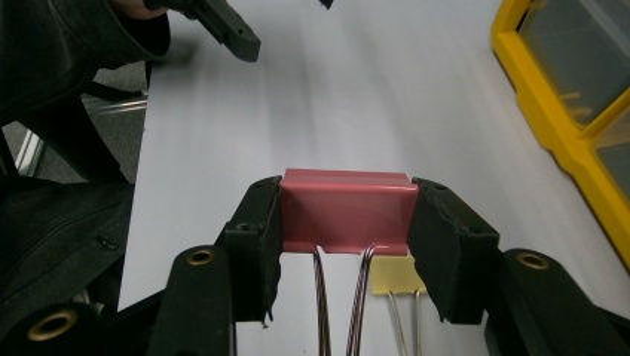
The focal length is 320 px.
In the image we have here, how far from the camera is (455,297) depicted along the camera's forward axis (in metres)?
0.073

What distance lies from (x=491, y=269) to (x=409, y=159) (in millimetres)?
204

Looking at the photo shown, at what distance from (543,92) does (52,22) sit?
1.300 feet

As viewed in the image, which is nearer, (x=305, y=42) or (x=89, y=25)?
(x=89, y=25)

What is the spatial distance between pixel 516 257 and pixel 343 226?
44mm

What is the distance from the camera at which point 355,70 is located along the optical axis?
321 millimetres

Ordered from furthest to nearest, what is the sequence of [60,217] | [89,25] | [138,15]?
[60,217] → [138,15] → [89,25]

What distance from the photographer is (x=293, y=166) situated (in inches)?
10.78

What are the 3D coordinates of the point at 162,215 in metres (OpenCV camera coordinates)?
(-0.123, 0.031, 0.261)

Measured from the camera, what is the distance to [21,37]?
0.849 ft

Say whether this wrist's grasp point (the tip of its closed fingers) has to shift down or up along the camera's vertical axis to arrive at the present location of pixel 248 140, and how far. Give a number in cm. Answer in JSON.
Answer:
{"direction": "up", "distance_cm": 4.0}

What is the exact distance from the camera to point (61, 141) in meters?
0.433

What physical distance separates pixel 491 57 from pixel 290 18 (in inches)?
8.53

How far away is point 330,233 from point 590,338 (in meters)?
0.062

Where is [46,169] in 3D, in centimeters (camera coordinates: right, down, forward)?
(-90.9, -2.7, 108.7)

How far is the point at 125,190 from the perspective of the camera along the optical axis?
38.9 cm

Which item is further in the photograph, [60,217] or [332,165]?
[60,217]

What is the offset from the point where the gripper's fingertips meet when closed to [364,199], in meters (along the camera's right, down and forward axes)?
(0.006, 0.000, -0.019)

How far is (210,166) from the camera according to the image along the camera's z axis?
280mm

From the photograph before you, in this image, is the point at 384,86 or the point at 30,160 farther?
the point at 30,160

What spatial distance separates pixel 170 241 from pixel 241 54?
15.2cm

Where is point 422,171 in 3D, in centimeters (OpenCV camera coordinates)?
(8.7, -0.5, 26.1)

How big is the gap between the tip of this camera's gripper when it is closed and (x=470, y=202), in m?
0.171

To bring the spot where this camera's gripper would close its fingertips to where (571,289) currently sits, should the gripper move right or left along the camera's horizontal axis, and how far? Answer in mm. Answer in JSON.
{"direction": "right", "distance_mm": 37}

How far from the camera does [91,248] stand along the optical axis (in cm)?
30.6

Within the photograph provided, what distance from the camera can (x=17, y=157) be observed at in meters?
1.094

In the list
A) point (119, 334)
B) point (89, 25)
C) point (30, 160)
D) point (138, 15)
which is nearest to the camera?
point (119, 334)
